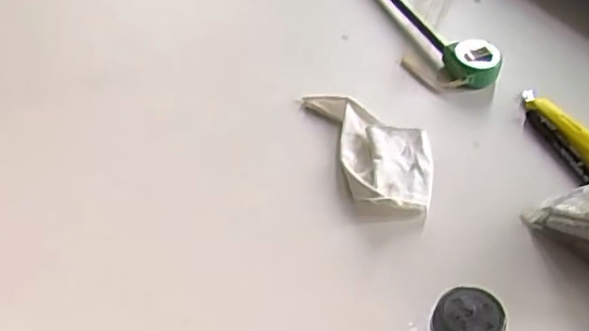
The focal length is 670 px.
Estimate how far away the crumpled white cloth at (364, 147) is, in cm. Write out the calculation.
Edge pixels: (300, 104), (433, 164)
Real size ≈ 16.7 cm
Size in pixels = √((433 − 300)² + (164 − 104)²) = 146 px
Depth = focal length × real size / size in pixels = 670 × 16.7 / 146 = 76.6 cm
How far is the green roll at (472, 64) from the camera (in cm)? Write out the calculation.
Edge pixels: (442, 61), (502, 61)
Real size ≈ 7.7 cm
Size in pixels = 502 − 442 = 60 px
Depth = focal length × real size / size in pixels = 670 × 7.7 / 60 = 86.0 cm
